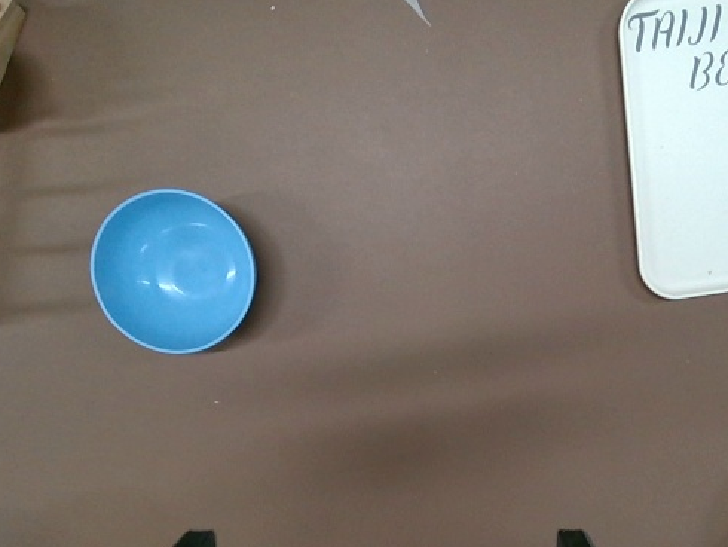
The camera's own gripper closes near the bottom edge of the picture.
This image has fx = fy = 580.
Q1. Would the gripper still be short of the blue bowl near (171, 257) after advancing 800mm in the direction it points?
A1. No

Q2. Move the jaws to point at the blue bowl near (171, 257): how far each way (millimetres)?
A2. left: 215, then up: 91

